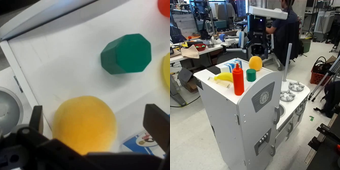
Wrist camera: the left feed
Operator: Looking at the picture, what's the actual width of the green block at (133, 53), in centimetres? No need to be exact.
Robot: Around 4 cm
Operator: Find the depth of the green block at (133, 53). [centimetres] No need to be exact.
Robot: Around 18 cm
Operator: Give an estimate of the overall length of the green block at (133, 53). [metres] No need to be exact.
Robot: Around 0.05 m
